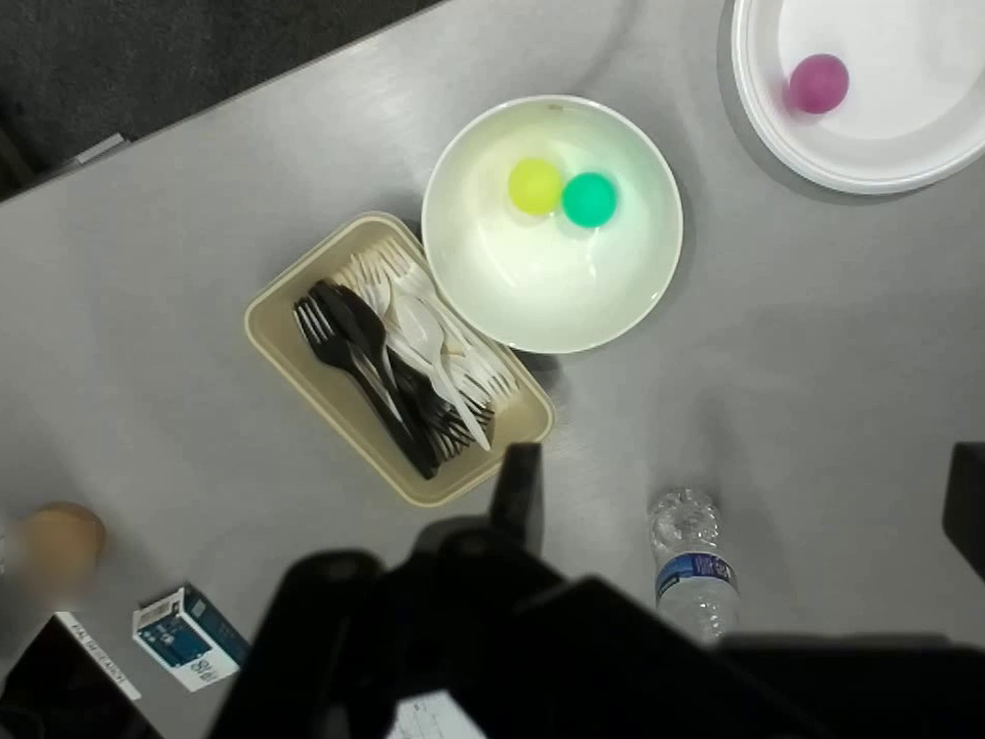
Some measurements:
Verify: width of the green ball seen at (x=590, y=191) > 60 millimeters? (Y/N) N.
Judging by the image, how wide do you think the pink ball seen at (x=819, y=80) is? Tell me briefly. Probably around 39 millimeters.
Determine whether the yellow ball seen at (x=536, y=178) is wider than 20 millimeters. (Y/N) Y.
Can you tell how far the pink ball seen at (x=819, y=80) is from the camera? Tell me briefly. The camera is 510 millimeters from the pink ball seen at (x=819, y=80).
